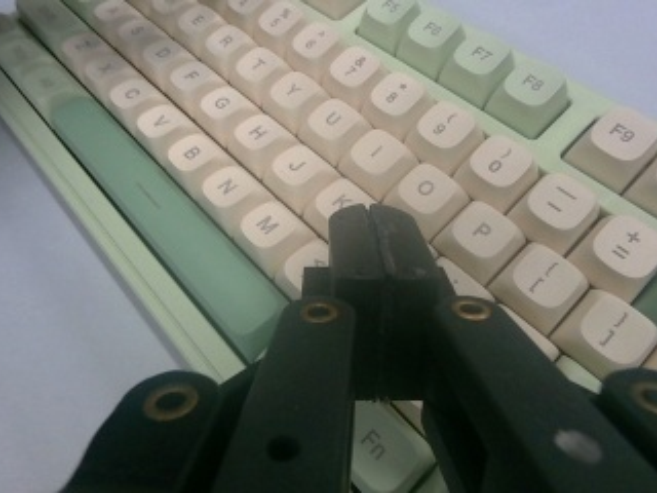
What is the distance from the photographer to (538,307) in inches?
4.16

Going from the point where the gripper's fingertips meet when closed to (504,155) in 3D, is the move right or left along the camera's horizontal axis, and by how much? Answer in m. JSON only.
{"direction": "right", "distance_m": 0.037}

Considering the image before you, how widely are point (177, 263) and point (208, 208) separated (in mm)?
19

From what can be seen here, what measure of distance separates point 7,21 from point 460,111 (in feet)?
0.61

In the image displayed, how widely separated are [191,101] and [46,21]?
0.273 feet

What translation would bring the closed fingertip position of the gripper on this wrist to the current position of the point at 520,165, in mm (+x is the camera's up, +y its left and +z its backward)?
(28, -41, -7)

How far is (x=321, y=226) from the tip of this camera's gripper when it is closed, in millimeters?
21

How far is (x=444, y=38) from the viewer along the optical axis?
0.14 metres

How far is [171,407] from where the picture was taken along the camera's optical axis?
6.0 centimetres

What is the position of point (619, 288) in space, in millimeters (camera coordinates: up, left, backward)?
(-10, -70, -105)

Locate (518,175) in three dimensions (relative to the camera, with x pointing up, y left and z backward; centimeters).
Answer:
(1.9, -5.1, -11.8)

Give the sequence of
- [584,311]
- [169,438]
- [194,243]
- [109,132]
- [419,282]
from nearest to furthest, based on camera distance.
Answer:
[169,438]
[419,282]
[584,311]
[194,243]
[109,132]

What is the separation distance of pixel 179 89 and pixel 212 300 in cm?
7.9

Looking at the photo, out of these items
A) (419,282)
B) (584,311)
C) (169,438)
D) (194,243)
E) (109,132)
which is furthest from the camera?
(109,132)

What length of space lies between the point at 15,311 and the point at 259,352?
0.10 meters

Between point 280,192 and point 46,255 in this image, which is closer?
point 280,192

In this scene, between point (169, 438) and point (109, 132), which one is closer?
point (169, 438)

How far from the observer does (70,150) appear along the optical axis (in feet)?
0.51

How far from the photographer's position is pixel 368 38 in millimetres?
158

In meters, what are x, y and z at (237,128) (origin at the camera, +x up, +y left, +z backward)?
(0.037, 0.029, -0.141)

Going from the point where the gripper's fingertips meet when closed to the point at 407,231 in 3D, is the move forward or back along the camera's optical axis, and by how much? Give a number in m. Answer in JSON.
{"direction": "back", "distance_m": 0.022}

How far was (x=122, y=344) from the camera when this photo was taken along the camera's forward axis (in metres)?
0.14

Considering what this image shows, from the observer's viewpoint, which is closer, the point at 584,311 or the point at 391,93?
the point at 584,311

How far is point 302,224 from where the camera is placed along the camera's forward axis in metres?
0.12

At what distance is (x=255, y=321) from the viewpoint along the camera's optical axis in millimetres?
113

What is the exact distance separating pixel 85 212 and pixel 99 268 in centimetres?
2.2

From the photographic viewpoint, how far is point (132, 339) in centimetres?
14.3
